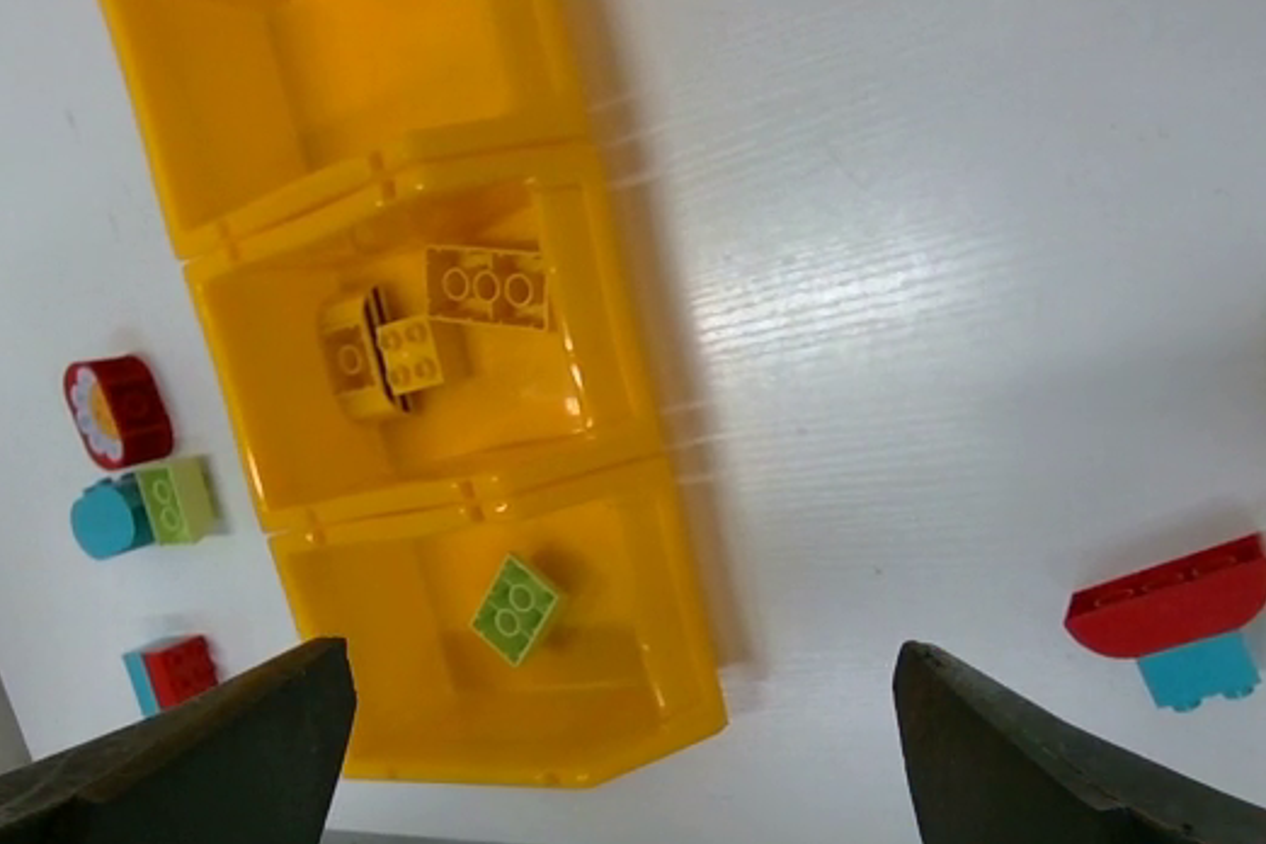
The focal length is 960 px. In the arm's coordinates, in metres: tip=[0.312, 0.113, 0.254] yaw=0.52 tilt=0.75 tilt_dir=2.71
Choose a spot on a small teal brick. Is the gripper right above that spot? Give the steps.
Small teal brick: pixel (1213, 665)
Spot straight below the gripper: (955, 438)
Gap right in the image ≈ 0.092 m
Gap up in the image ≈ -0.062 m
Image right, in the arm's axes = (cos(yaw), sin(yaw)) = (cos(0.52), sin(0.52)) = (0.868, 0.497)
Image up, in the arm's axes = (-sin(yaw), cos(yaw)) = (-0.497, 0.868)
Move = gap right × image right + gap up × image up = 0.092 × (0.868, 0.497) + (-0.062) × (-0.497, 0.868) = (0.111, -0.008) m
Goal = tip + move = (0.312, 0.113) + (0.111, -0.008) = (0.423, 0.105) m
Length of the move = √(0.111² + (-0.008)²) = 0.111 m
Lined up (within 0.02 m)? 0.111 ≥ 0.02, so no
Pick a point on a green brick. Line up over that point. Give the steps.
Green brick: pixel (520, 609)
Spot straight below the gripper: (955, 438)
Gap right in the image ≈ -0.183 m
Gap up in the image ≈ -0.091 m
Image right, in the arm's axes = (cos(yaw), sin(yaw)) = (cos(0.52), sin(0.52)) = (0.868, 0.497)
Image up, in the arm's axes = (-sin(yaw), cos(yaw)) = (-0.497, 0.868)
Move = gap right × image right + gap up × image up = -0.183 × (0.868, 0.497) + (-0.091) × (-0.497, 0.868) = (-0.114, -0.170) m
Goal = tip + move = (0.312, 0.113) + (-0.114, -0.170) = (0.198, -0.057) m
Length of the move = √((-0.114)² + (-0.170)²) = 0.205 m
Lined up before moving (within 0.02 m)? 0.205 ≥ 0.02, so no
